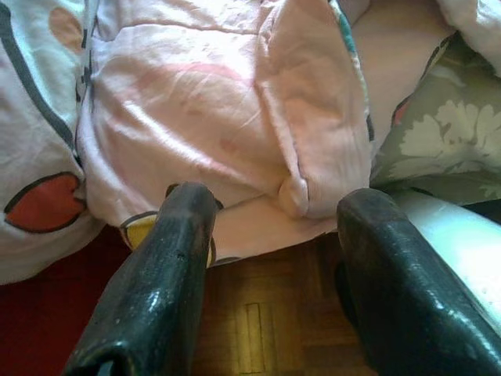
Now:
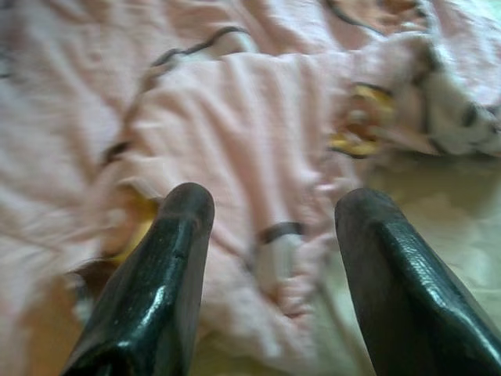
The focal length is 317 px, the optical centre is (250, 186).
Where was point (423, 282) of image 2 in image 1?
on the gripper
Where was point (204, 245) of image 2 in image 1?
on the gripper
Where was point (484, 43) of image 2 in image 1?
out of view
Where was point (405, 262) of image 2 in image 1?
on the gripper
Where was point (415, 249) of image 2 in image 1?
on the gripper
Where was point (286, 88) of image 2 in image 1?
out of view
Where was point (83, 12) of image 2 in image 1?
out of view
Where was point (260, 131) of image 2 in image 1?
out of view
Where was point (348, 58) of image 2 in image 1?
out of view
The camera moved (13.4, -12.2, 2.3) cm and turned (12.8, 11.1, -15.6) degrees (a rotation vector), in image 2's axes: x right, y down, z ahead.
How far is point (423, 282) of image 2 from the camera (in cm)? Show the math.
Same point in image 1: it moves with the camera, so can't triangulate
Depth by eye ~ 5.8 cm
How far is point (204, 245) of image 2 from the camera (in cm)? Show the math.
Same point in image 1: it moves with the camera, so can't triangulate
Depth by eye ~ 8.9 cm
